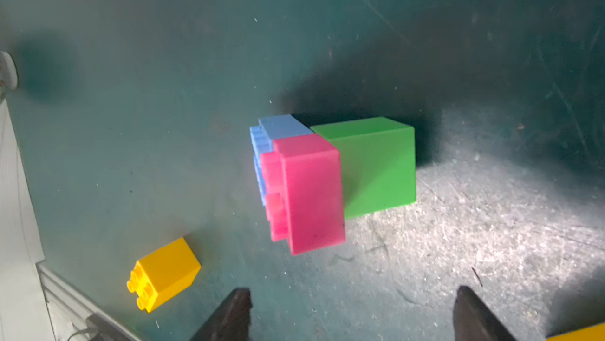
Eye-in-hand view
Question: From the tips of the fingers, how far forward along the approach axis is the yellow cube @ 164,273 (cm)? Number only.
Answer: 12.1

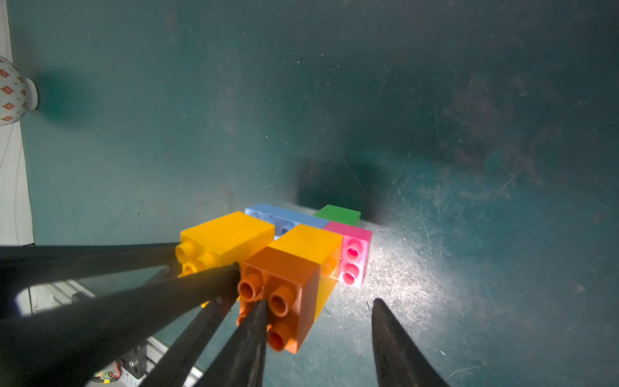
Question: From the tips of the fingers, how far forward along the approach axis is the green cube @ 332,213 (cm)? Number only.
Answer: 8.3

